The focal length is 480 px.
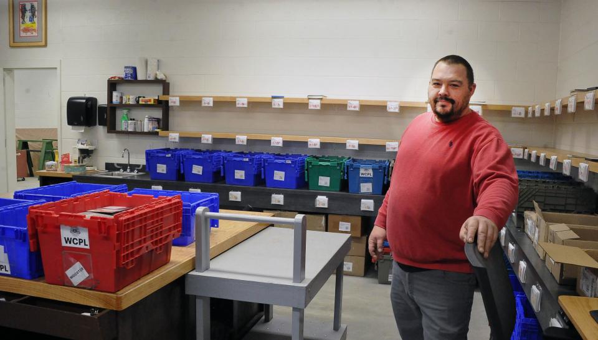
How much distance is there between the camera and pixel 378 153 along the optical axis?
551 centimetres

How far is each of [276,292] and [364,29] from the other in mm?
4061

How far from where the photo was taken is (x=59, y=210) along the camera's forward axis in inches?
79.5

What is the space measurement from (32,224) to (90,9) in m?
5.24

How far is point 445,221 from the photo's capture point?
202 cm

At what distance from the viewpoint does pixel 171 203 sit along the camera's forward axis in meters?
2.16

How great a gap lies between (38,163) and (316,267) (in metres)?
10.4

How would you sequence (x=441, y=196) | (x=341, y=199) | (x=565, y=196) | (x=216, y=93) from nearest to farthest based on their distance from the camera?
1. (x=441, y=196)
2. (x=565, y=196)
3. (x=341, y=199)
4. (x=216, y=93)

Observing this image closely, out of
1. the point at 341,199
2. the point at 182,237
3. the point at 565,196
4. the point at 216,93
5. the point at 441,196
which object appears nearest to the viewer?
the point at 441,196

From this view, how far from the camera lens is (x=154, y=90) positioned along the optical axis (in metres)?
6.09

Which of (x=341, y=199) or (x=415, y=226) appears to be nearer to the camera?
(x=415, y=226)

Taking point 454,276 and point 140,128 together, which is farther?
point 140,128

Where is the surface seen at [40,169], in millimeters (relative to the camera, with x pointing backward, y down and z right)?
(-10445, -14, -5679)

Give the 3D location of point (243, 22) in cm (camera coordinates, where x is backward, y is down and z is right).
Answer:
(-577, -179, -67)

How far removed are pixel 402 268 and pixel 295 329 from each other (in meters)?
0.56

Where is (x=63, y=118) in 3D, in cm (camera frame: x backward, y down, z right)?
(-649, -70, -322)

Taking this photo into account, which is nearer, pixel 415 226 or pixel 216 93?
pixel 415 226

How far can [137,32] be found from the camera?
20.1 feet

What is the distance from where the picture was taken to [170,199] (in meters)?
2.20

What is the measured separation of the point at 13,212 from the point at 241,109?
3.81 m

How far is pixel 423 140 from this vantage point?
2152 mm

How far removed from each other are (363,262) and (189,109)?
2903mm

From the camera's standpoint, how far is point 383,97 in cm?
545
